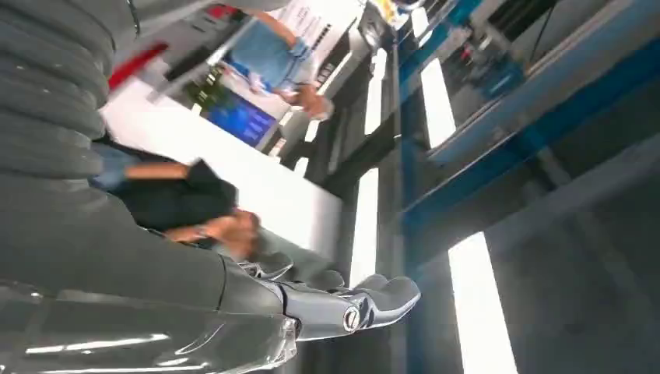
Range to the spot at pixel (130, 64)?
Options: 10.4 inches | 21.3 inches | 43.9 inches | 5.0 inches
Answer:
43.9 inches
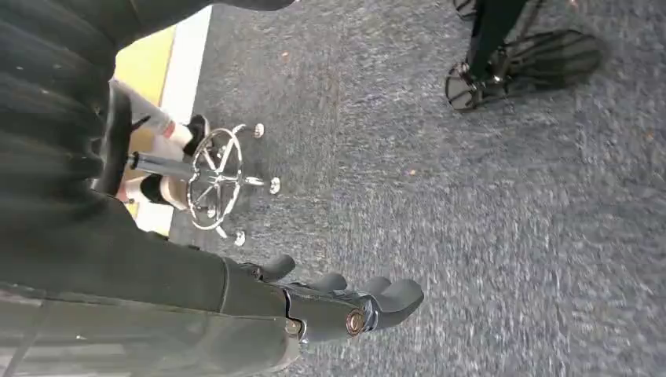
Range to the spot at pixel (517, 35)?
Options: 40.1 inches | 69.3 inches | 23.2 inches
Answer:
23.2 inches
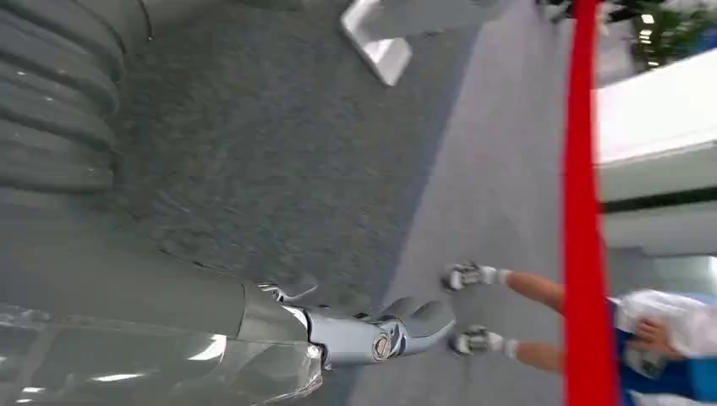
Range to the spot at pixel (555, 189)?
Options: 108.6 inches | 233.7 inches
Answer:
108.6 inches
